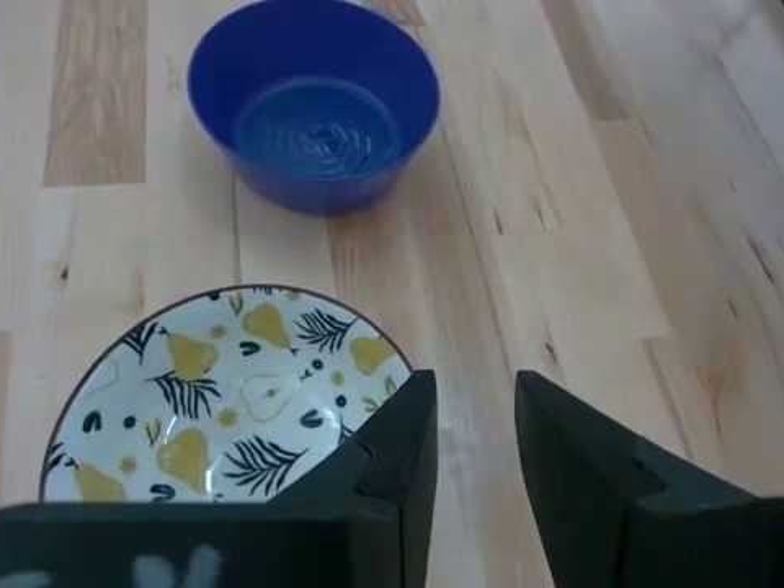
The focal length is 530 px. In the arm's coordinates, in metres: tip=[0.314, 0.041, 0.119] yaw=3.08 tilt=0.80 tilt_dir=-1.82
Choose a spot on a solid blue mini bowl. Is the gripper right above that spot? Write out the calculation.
Solid blue mini bowl: pixel (312, 79)
Going straight down, the gripper lands at: (391, 466)
Offset right in the picture ≈ -0.052 m
Offset up in the picture ≈ 0.213 m
Picture right, in the arm's axes = (cos(yaw), sin(yaw)) = (cos(3.08), sin(3.08)) = (-0.998, 0.062)
Picture up, in the arm's axes = (-sin(yaw), cos(yaw)) = (-0.062, -0.998)
Move = offset right × picture right + offset up × picture up = -0.052 × (-0.998, 0.062) + 0.213 × (-0.062, -0.998) = (0.039, -0.216) m
Goal = tip + move = (0.314, 0.041) + (0.039, -0.216) = (0.353, -0.175) m
Length of the move = √(0.039² + (-0.216)²) = 0.219 m
Lined up (within 0.02 m)? 0.219 ≥ 0.02, so no
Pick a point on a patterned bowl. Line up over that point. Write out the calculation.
Patterned bowl: pixel (218, 400)
Going straight down, the gripper lands at: (391, 466)
Offset right in the picture ≈ -0.073 m
Offset up in the picture ≈ 0.022 m
Picture right, in the arm's axes = (cos(yaw), sin(yaw)) = (cos(3.08), sin(3.08)) = (-0.998, 0.062)
Picture up, in the arm's axes = (-sin(yaw), cos(yaw)) = (-0.062, -0.998)
Move = offset right × picture right + offset up × picture up = -0.073 × (-0.998, 0.062) + 0.022 × (-0.062, -0.998) = (0.071, -0.026) m
Goal = tip + move = (0.314, 0.041) + (0.071, -0.026) = (0.385, 0.015) m
Length of the move = √(0.071² + (-0.026)²) = 0.076 m
Lined up to begin with (within 0.02 m)? 0.076 ≥ 0.02, so no
